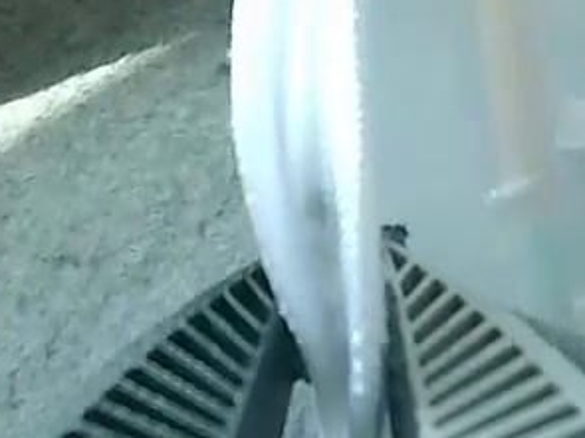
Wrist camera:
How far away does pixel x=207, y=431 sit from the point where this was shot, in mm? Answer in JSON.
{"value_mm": 98}
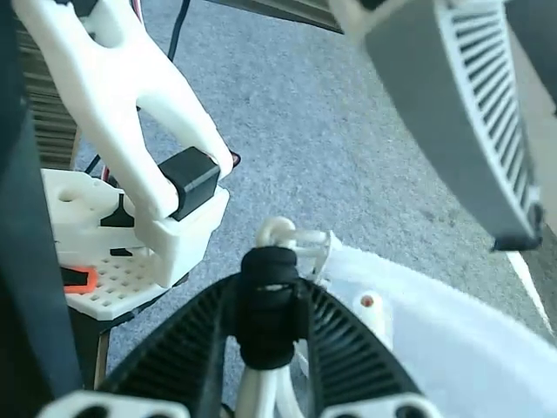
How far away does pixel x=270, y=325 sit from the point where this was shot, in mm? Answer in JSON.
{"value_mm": 117}
